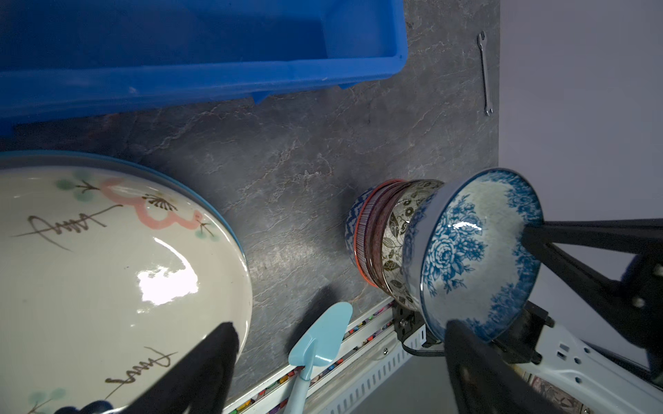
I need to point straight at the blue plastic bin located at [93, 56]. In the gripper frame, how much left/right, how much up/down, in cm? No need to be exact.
left: 16 cm, up: 10 cm
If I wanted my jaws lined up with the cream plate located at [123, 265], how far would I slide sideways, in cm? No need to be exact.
left: 15 cm
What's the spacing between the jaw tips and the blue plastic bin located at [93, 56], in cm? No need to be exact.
around 23 cm
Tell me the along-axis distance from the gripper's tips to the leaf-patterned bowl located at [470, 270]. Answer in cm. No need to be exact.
around 10 cm
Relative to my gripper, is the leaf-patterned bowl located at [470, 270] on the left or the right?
right
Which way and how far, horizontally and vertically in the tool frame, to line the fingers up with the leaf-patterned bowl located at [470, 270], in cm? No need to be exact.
right: 12 cm, down: 5 cm
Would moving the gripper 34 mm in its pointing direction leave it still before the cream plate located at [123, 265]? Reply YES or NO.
YES
